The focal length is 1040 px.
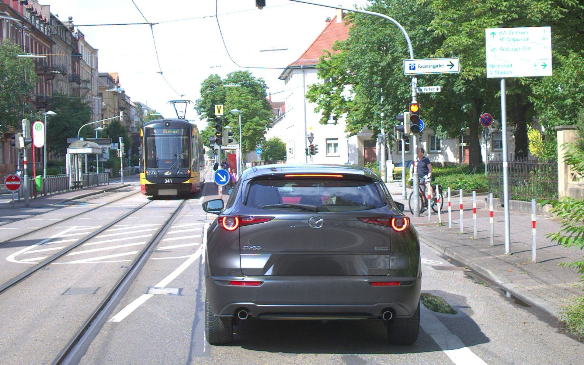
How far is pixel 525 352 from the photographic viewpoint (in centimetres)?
871

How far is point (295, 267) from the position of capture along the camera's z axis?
813 centimetres

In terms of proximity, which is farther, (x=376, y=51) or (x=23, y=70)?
(x=23, y=70)

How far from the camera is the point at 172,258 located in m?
16.6

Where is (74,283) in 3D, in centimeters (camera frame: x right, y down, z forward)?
(-274, 133, 1327)

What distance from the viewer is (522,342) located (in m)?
9.21

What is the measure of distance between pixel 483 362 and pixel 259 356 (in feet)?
5.83

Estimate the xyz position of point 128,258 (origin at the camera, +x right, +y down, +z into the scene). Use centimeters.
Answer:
(-260, 128, 1676)

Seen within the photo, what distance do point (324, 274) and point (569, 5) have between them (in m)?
30.8

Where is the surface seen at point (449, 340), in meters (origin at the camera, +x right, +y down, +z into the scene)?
(1.42, 1.44, 9.35)

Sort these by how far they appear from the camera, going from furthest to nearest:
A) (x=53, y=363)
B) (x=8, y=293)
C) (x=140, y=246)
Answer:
1. (x=140, y=246)
2. (x=8, y=293)
3. (x=53, y=363)

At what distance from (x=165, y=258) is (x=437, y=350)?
8454 millimetres

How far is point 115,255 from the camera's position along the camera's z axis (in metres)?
17.3

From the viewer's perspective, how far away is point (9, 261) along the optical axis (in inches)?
650

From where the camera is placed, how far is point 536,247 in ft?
57.4

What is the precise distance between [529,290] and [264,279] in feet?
19.6

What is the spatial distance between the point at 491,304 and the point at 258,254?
182 inches

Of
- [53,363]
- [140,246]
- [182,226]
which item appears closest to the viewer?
[53,363]

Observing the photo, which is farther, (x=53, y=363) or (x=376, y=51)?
(x=376, y=51)

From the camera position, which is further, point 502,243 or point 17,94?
point 17,94

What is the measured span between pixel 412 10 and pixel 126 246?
28877 millimetres

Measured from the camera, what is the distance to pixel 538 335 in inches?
386

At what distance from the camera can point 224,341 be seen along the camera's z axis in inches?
334
